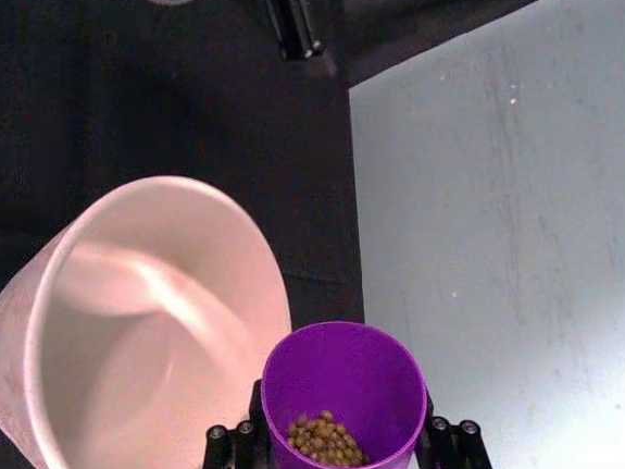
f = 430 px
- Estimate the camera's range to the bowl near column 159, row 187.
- Around 166 mm.
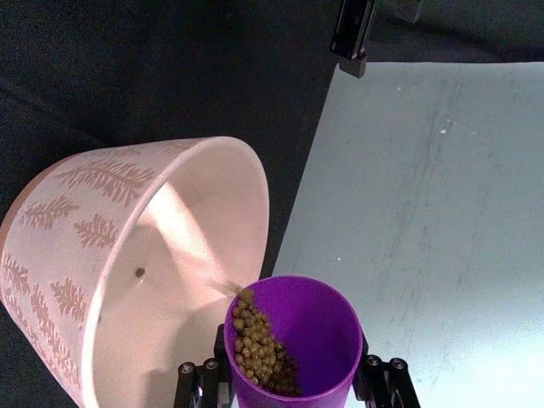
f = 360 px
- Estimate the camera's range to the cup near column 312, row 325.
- Around 165 mm.
